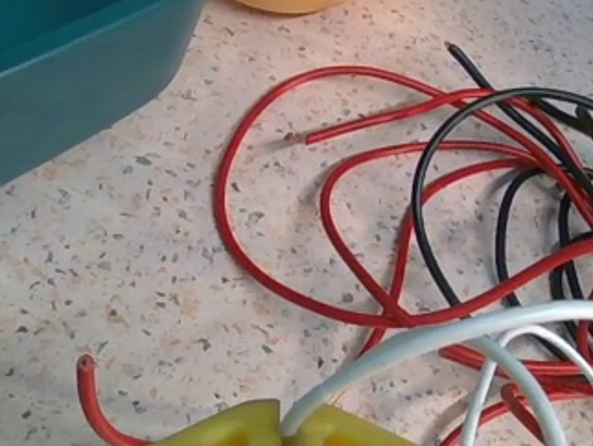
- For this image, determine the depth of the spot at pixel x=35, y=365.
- Roughly 6.9 inches.
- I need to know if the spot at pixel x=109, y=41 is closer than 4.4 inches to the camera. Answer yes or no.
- No
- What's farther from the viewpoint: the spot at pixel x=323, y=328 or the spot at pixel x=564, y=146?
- The spot at pixel x=564, y=146, it's more distant.
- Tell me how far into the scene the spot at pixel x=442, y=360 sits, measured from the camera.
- 8.4 inches from the camera.
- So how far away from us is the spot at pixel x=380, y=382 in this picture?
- I'd estimate 8.0 inches.
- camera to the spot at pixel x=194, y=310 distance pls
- Looks like 7.8 inches.
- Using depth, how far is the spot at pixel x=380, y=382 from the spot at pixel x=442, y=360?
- Best guess: 0.9 inches.
